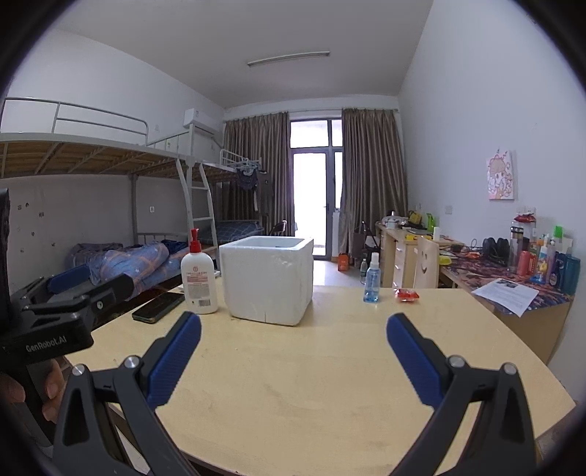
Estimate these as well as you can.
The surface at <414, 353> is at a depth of 8.0 cm.
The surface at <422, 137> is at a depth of 229.3 cm.
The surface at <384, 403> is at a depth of 22.3 cm.
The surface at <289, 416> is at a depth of 21.7 cm.
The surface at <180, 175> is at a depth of 172.8 cm.
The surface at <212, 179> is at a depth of 334.0 cm.
